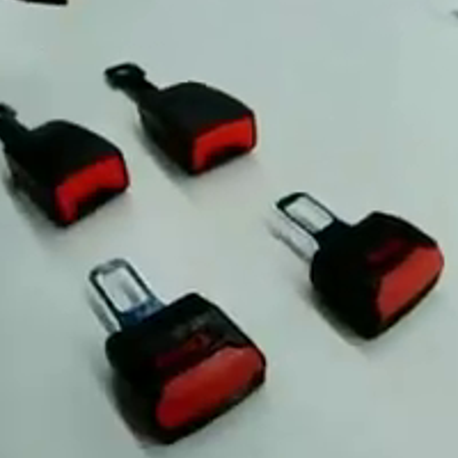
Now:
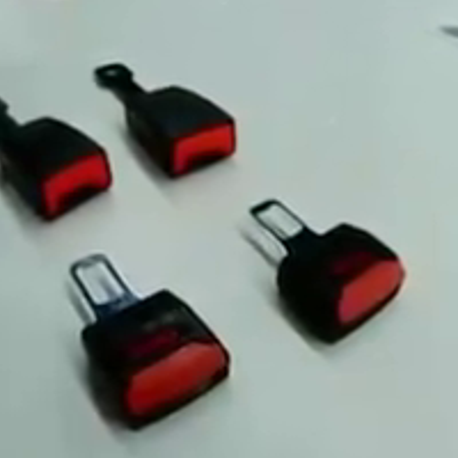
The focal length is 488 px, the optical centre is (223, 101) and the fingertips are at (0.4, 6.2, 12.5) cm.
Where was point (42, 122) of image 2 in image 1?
[53, 126]
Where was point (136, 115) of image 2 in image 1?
[150, 114]
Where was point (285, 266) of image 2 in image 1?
[317, 261]
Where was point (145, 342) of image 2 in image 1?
[175, 349]
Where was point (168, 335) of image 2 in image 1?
[199, 341]
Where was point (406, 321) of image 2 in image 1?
[448, 311]
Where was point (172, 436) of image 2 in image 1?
[207, 448]
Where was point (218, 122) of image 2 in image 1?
[237, 116]
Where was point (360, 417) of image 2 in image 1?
[405, 415]
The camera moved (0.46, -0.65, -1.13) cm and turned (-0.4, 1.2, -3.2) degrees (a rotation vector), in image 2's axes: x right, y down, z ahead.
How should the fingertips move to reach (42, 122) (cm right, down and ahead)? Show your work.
In image 1: (53, 126)
Lens distortion: small
Corrected for the turn = (53, 126) rotated by (0.4, -1.2, 3.2) degrees = (40, 113)
Shift in y = 113 - 122 = -9 px, too small to triangulate
Depth ≈ 30.5 cm
Right of the camera ≈ -11.9 cm
Down from the camera ≈ 1.4 cm
From the fingertips = (right, down, depth) - fingertips = (-11.9, 1.4, 30.5) - (0.4, 6.2, 12.5) = (-12.3, -4.8, 18.0) cm
Would closing now pinch that exact spot? no
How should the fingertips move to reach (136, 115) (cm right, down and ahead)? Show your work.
In image 1: (150, 114)
Lens distortion: small
Corrected for the turn = (150, 114) rotated by (0.4, -1.2, 3.2) degrees = (139, 106)
Shift in y = 106 - 115 = -9 px, too small to triangulate
Depth ≈ 32.5 cm
Right of the camera = (x - centre x) · depth / focal length = (136 - 223) · 32.5 / 488 = -5.8 cm
Down from the camera = (y - centre y) · depth / focal length = (115 - 101) · 32.5 / 488 = 0.9 cm
From the fingertips = (right, down, depth) - fingertips = (-5.8, 0.9, 32.5) - (0.4, 6.2, 12.5) = (-6.2, -5.3, 20.0) cm
Would closing now pinch that exact spot? no
